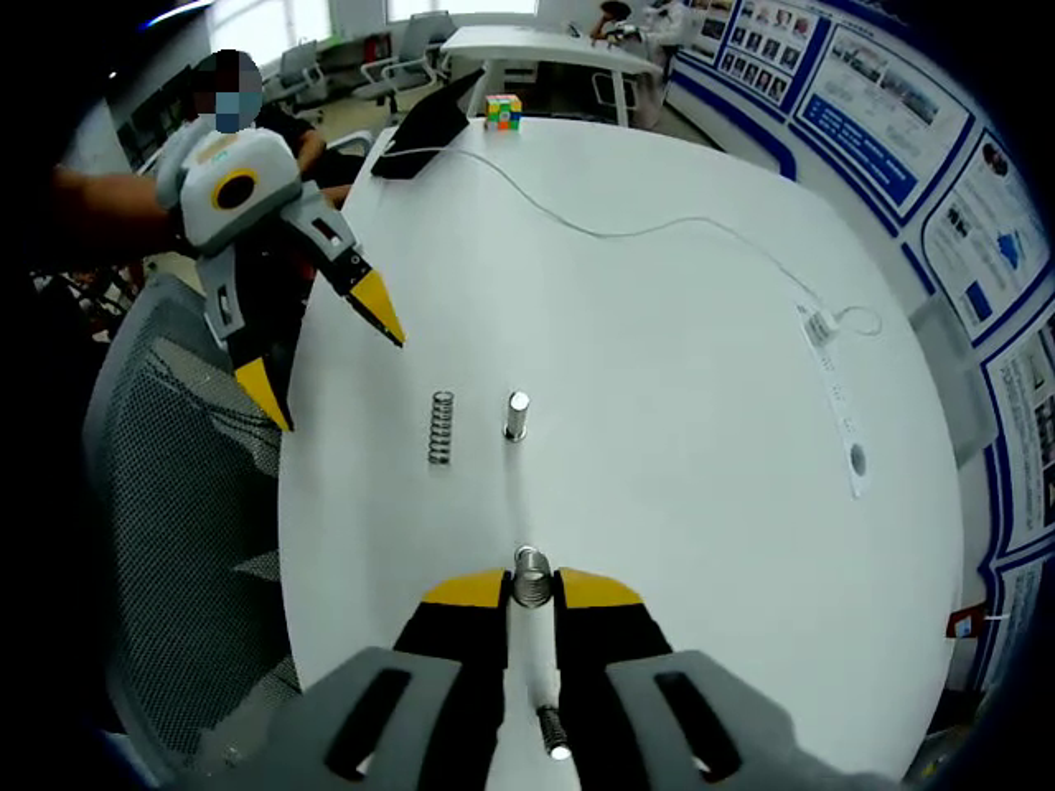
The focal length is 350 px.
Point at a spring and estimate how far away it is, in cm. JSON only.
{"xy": [440, 424], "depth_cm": 24.6}
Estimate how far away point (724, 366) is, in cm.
29.7
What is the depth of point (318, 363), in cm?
26.0
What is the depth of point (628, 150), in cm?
46.0
